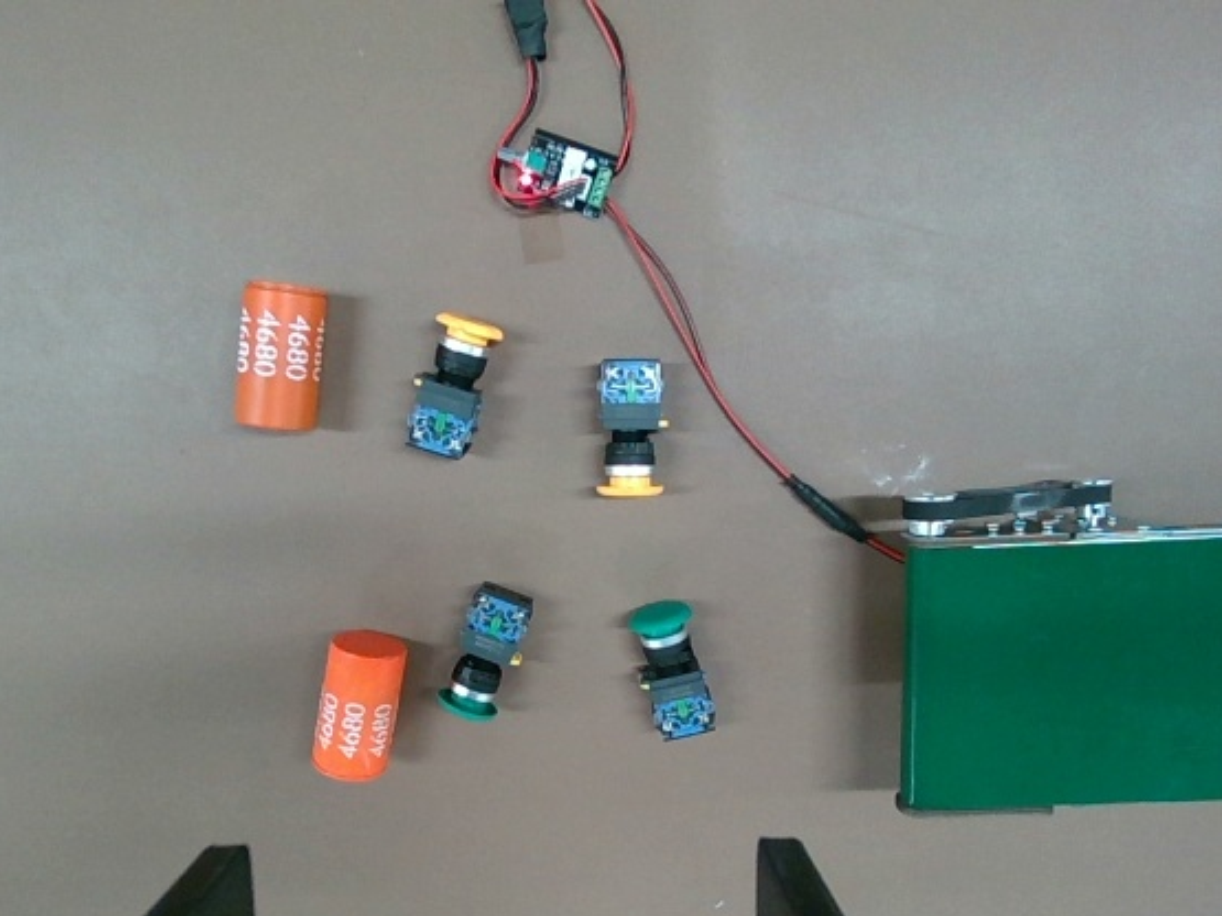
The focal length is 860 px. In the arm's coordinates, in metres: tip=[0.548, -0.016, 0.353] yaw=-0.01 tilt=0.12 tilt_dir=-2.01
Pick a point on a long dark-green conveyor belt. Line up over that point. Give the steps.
Long dark-green conveyor belt: at (1086, 663)
Where the gripper would land: (577, 521)
Offset right in the image ~ 0.272 m
Offset up in the image ~ -0.066 m
Image right, in the arm's axes = (cos(yaw), sin(yaw)) = (cos(-0.01), sin(-0.01)) = (1.000, -0.010)
Image up, in the arm's axes = (-sin(yaw), cos(yaw)) = (0.010, 1.000)
Move = offset right * image right + offset up * image up = 0.272 * (1.000, -0.010) + (-0.066) * (0.010, 1.000) = (0.271, -0.069) m
Target = tip + move = (0.548, -0.016) + (0.271, -0.069) = (0.819, -0.085) m
Distance to move = sqrt(0.271**2 + (-0.069)**2) = 0.280 m
Lined up to begin with (within 0.02 m)? 0.280 >= 0.02, so no
